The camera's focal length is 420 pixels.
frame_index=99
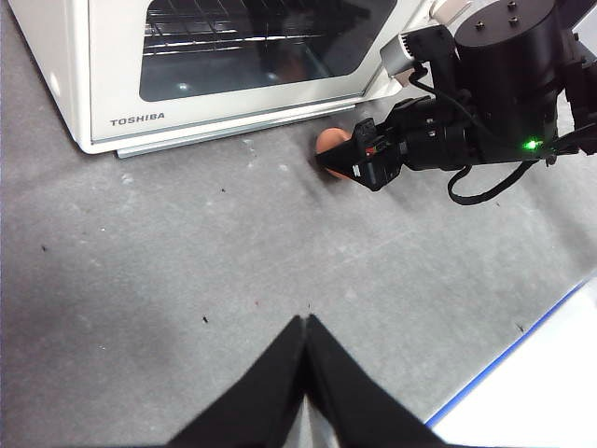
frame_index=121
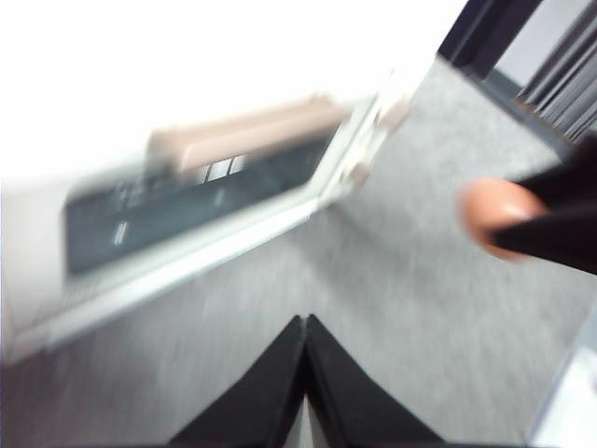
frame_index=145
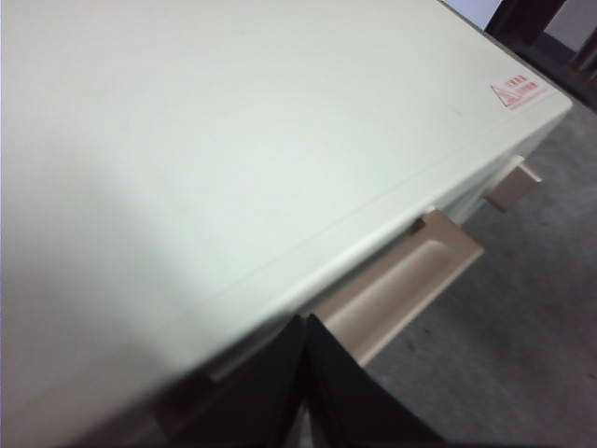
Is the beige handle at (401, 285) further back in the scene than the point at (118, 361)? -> Yes.
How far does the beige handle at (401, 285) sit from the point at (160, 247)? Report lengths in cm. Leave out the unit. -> 8
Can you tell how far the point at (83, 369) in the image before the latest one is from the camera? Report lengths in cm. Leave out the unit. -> 31
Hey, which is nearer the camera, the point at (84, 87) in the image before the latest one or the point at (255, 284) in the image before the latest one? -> point at (84, 87) in the image before the latest one
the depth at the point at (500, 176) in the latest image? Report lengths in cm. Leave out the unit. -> 27
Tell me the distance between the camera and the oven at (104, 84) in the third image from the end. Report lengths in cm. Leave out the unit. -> 27
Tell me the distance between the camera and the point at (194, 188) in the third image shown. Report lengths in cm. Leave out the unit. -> 14
